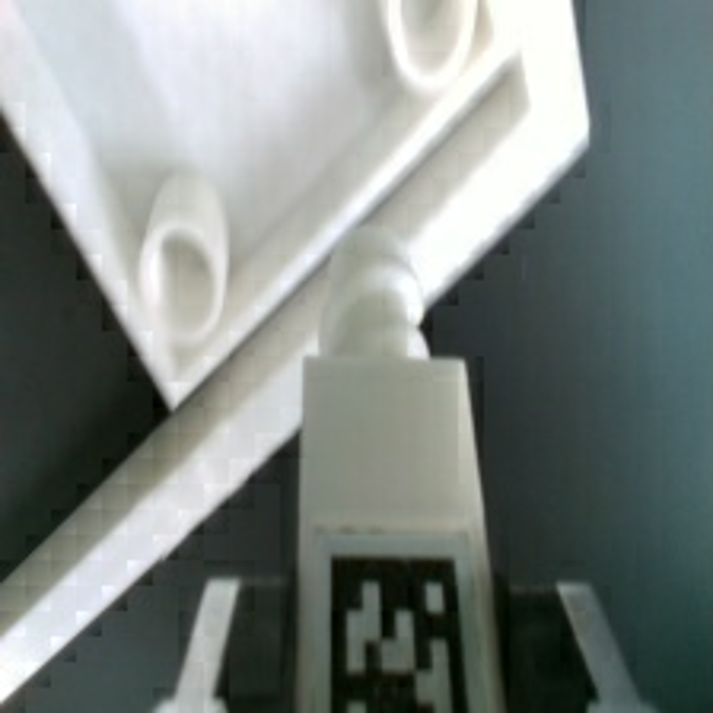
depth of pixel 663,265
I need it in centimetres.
That's 26.9 centimetres.

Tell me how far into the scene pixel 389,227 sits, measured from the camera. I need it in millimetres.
220 millimetres from the camera.

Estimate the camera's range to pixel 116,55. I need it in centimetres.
Close to 19.8 centimetres.

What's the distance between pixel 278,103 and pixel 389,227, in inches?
The distance is about 2.2 inches.

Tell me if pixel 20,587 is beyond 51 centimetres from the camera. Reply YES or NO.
NO

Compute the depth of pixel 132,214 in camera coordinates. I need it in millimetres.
Roughly 218 millimetres from the viewpoint.

